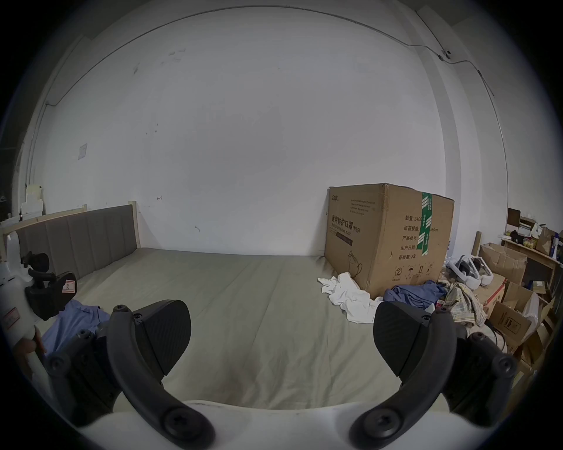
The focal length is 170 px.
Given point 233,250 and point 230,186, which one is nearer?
point 230,186

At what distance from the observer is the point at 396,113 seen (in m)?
1.026

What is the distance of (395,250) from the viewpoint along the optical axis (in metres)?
0.562

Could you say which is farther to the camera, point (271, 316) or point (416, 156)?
point (416, 156)

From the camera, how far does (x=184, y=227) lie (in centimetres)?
109.4

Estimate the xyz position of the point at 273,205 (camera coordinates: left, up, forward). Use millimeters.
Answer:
(51, 134, 1116)

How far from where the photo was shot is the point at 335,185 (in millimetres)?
1119

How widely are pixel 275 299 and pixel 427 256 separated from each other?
73.4 centimetres

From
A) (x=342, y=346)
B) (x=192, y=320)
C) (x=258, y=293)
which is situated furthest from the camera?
(x=258, y=293)

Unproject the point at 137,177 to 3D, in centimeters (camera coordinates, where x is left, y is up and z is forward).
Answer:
(116.0, 39.1, 98.4)

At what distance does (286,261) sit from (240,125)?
0.975m

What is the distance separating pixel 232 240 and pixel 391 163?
1.388m

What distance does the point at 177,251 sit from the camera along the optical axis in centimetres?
107.6

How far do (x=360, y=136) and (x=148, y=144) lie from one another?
166.4cm

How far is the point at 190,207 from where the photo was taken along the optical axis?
107.2 cm

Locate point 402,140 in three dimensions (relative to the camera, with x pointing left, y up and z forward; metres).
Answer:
(-1.055, 0.743, 1.077)

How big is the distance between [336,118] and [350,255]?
97.4cm

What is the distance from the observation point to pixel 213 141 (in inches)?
39.38

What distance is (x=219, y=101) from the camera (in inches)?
37.10

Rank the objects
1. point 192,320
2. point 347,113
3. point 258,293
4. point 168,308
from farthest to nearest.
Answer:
point 347,113 → point 258,293 → point 192,320 → point 168,308

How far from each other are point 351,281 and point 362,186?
430 mm

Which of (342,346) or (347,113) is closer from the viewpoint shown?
(342,346)

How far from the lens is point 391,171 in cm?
112.7
